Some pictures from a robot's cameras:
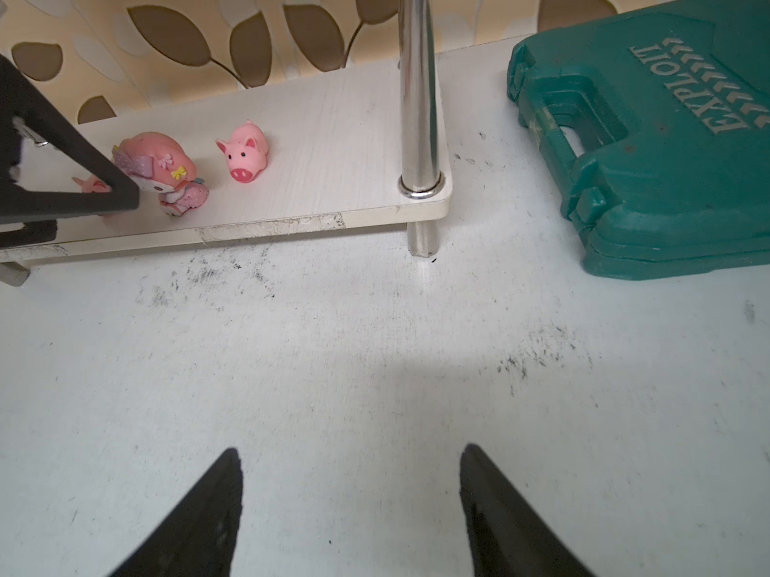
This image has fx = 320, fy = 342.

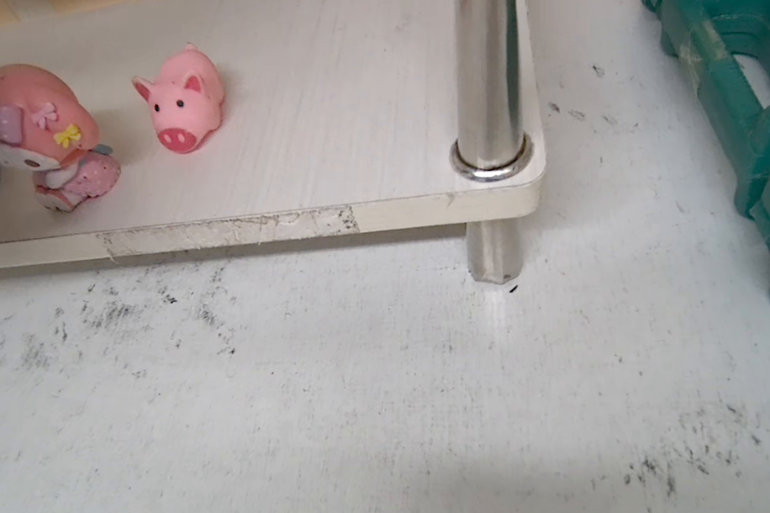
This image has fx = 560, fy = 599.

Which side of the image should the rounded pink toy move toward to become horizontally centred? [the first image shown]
right

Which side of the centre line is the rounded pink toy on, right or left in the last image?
left

